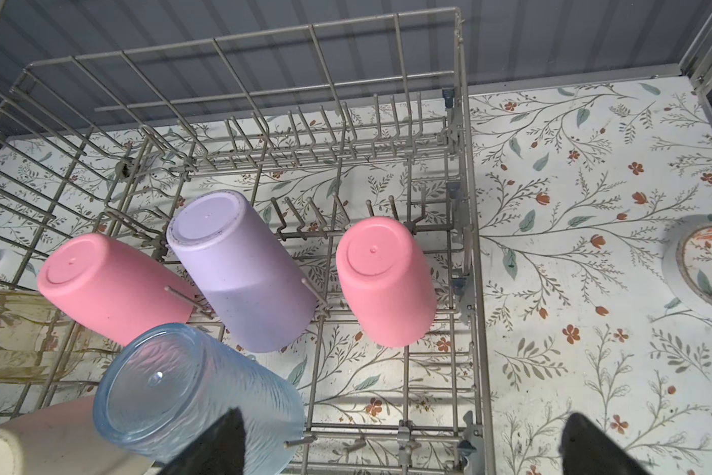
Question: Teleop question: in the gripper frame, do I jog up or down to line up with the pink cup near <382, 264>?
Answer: Down.

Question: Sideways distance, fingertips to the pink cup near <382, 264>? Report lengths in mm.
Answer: 12 millimetres left.

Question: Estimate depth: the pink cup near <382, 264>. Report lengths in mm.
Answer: Approximately 243 millimetres.

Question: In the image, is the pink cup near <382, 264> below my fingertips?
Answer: No.

